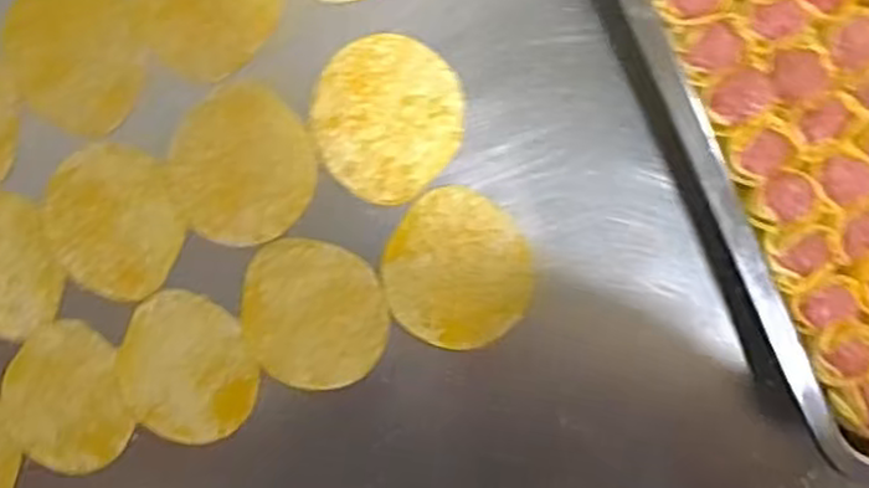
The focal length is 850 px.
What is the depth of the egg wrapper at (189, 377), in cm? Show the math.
Edge pixels: (187, 291), (187, 445)
Physical size ≈ 9.1 cm
Size in pixels = 445 - 291 = 154 px
Depth = focal length · physical size / size in pixels = 850 · 9.1 / 154 = 50.2 cm
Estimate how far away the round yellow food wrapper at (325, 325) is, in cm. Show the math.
Edge pixels: (315, 241), (315, 392)
Physical size ≈ 8.7 cm
Size in pixels = 392 - 241 = 151 px
Depth = focal length · physical size / size in pixels = 850 · 8.7 / 151 = 49.0 cm
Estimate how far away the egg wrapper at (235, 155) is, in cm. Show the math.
Edge pixels: (243, 83), (243, 247)
Physical size ≈ 9.3 cm
Size in pixels = 247 - 83 = 164 px
Depth = focal length · physical size / size in pixels = 850 · 9.3 / 164 = 48.2 cm
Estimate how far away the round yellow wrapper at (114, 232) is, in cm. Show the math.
Edge pixels: (113, 143), (113, 301)
Physical size ≈ 9.1 cm
Size in pixels = 301 - 143 = 158 px
Depth = focal length · physical size / size in pixels = 850 · 9.1 / 158 = 49.0 cm
